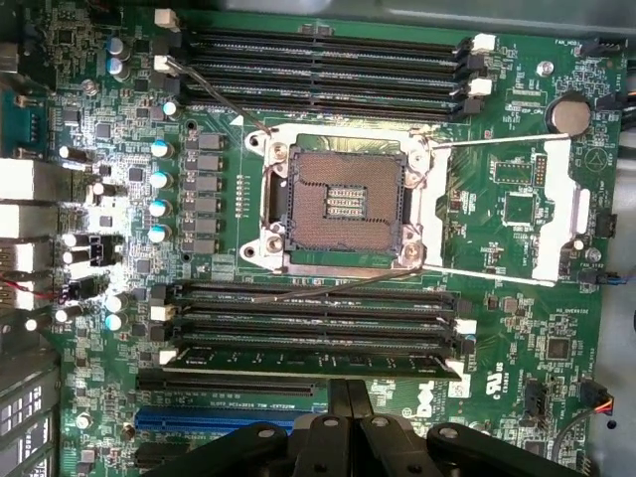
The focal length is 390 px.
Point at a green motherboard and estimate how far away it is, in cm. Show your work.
Position in the image: (527, 328)
Edges: (121, 238), (607, 238)
Span in the image = 607 - 121 = 486 px
True span ≈ 25.5 cm
Depth = focal length * true span / span in the image = 390 * 25.5 / 486 = 20.5 cm
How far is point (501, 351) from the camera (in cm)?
21.0
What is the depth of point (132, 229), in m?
0.20
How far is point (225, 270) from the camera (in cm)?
20.2
